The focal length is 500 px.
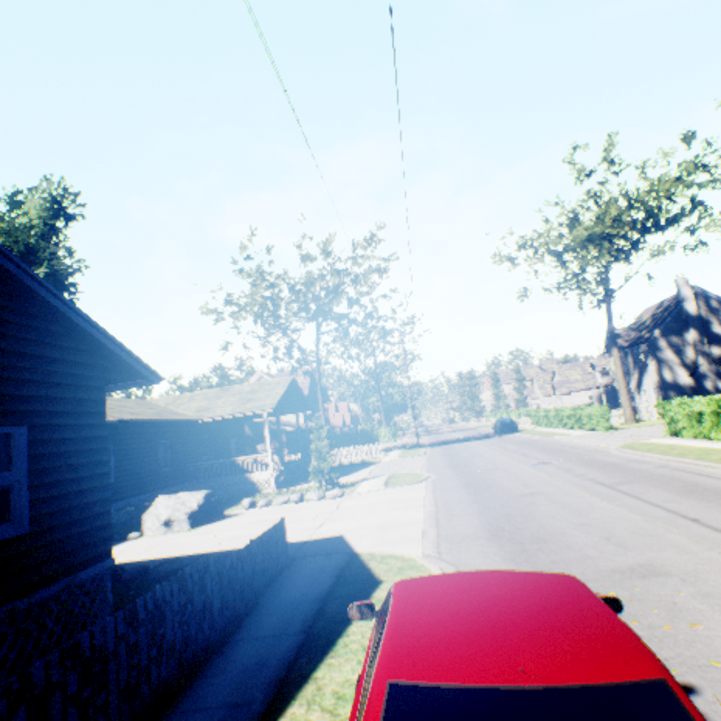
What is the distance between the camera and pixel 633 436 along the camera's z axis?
29476mm

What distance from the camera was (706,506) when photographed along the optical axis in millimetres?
11455

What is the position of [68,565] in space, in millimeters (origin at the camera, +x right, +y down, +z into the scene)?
(-4839, 3376, 8331)

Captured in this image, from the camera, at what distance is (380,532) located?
13.2m

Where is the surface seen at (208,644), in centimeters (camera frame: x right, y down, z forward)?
(-212, 392, 708)

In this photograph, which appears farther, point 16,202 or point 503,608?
point 16,202

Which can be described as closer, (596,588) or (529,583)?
(529,583)

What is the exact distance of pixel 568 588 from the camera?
3.35 meters

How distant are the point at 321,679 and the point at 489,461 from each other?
22.6 metres

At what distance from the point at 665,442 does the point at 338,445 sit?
52244 mm

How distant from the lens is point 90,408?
9.37 m

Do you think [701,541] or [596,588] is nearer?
[596,588]

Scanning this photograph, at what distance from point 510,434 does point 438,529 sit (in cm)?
3786

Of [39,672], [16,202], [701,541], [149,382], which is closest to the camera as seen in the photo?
[39,672]

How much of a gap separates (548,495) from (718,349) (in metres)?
42.0

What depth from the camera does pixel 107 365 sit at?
1008cm

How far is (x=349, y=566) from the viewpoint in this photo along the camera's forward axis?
10.3m

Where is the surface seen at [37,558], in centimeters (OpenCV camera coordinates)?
(-496, 303, 770)

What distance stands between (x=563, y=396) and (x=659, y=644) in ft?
241

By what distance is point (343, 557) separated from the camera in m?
11.1

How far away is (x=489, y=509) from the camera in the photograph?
14.4m

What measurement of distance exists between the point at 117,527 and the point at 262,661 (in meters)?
18.1

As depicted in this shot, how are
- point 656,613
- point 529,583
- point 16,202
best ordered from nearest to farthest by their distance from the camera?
1. point 529,583
2. point 656,613
3. point 16,202
